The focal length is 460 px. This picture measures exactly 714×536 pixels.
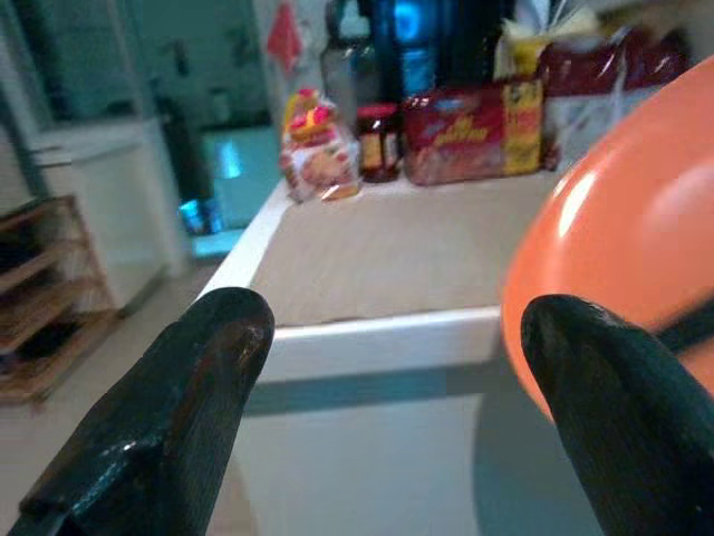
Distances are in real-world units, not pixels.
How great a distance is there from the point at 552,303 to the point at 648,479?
0.118ft

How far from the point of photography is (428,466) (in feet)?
1.226

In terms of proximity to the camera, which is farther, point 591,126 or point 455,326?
point 591,126

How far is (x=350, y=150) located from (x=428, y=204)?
0.145 meters

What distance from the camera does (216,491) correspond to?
3.08 inches

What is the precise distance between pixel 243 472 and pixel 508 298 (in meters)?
0.268

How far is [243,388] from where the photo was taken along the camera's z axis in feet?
0.294

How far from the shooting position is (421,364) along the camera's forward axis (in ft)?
1.040

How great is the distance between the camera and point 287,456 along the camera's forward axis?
1.202ft

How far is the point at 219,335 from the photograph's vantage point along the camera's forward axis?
78mm

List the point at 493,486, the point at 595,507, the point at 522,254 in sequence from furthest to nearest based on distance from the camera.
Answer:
1. the point at 493,486
2. the point at 522,254
3. the point at 595,507

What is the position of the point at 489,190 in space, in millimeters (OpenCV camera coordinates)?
(165, -104, 590)

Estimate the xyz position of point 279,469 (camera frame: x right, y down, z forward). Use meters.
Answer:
(-0.067, 0.162, 0.373)

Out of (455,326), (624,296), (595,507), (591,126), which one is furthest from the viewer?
(591,126)

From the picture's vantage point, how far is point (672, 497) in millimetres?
60

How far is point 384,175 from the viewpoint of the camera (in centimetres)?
69.1

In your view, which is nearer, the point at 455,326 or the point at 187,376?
the point at 187,376

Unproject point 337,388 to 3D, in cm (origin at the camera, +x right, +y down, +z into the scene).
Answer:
(-1.8, 8.5, 33.3)

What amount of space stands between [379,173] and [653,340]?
63.8 centimetres

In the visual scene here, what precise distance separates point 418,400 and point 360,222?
0.800 feet

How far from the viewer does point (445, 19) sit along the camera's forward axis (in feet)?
2.532

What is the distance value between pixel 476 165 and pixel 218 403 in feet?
2.001
